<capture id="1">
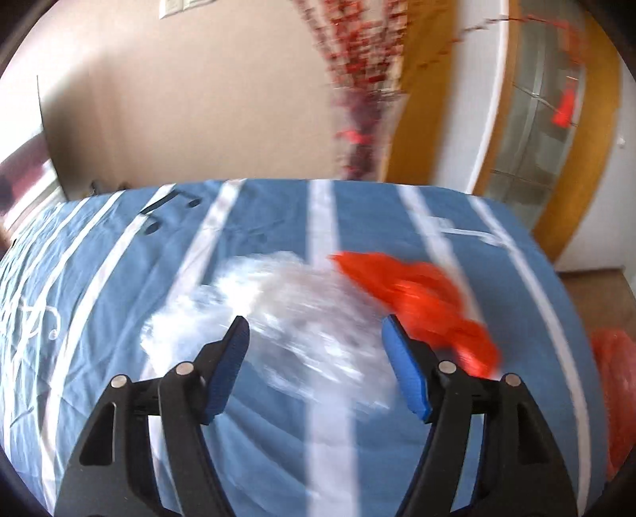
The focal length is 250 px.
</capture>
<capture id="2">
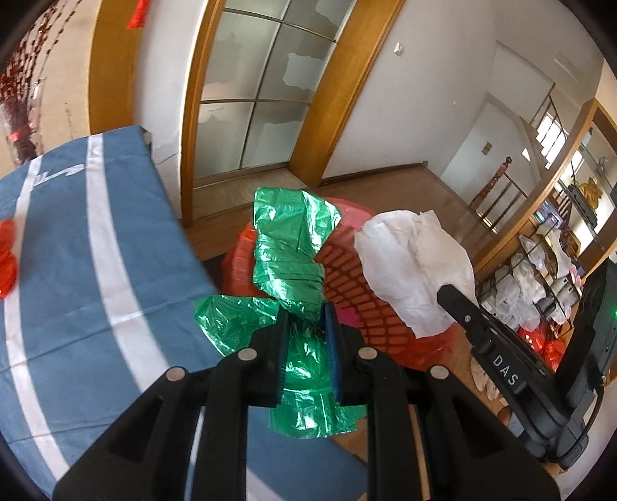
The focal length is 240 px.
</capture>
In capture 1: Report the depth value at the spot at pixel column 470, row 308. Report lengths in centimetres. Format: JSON {"result_cm": 19.5}
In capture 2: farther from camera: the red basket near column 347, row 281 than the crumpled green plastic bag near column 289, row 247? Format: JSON {"result": true}
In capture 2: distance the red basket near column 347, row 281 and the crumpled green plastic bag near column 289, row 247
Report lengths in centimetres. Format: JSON {"result_cm": 32.5}
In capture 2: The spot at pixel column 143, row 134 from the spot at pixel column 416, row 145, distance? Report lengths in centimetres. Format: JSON {"result_cm": 294.6}
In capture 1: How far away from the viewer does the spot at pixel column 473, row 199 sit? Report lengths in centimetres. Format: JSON {"result_cm": 34.4}
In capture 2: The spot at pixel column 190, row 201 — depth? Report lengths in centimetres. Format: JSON {"result_cm": 101.9}
